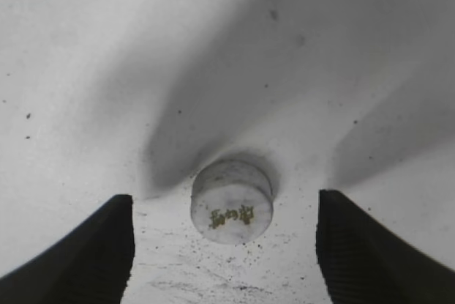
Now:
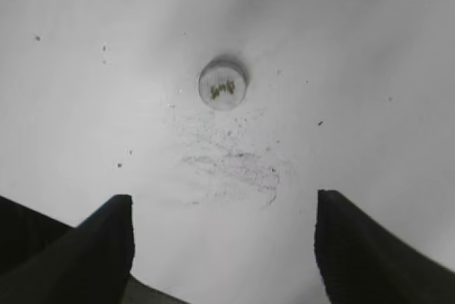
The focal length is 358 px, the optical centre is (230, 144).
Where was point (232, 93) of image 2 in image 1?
[247, 223]
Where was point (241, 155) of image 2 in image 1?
[242, 288]
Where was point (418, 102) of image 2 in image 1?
out of view
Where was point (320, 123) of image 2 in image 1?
hidden
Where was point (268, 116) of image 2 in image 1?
[297, 246]
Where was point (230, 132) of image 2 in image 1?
[231, 259]
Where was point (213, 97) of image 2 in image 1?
[213, 226]
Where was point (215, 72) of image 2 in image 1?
[223, 191]
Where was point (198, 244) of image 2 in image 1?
out of view
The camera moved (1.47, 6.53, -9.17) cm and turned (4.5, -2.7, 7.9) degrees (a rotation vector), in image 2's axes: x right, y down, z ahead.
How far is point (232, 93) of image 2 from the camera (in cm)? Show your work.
Same point in image 1: (247, 223)
Lens distortion: small
With the camera's turn undone = (247, 223) rotated by (-4.5, 2.7, -7.9) degrees = (277, 249)
Parallax in y = 249 − 93 = 156 px
Pixels from centre = 249 − 144 = 105 px
Depth = (focal length × move down − pixels from centre × move ahead) ÷ parallax = (358 × 6.53 − 105 × (-9.17)) ÷ 156 = (2337.74 − (-962.85)) ÷ 156 = 3300.59 ÷ 156 = 21.2 cm
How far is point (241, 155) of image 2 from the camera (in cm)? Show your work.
Same point in image 1: (242, 288)
Lens distortion: small
With the camera's turn undone = (242, 288) rotated by (-4.5, 2.7, -7.9) degrees = (282, 318)
Parallax in y = 318 − 155 = 163 px
Pixels from centre = 318 − 144 = 174 px
Depth = (focal length × move down − pixels from centre × move ahead) ÷ parallax = (358 × 6.53 − 174 × (-9.17)) ÷ 163 = (2337.74 − (-1595.58)) ÷ 163 = 3933.32 ÷ 163 = 24.1 cm
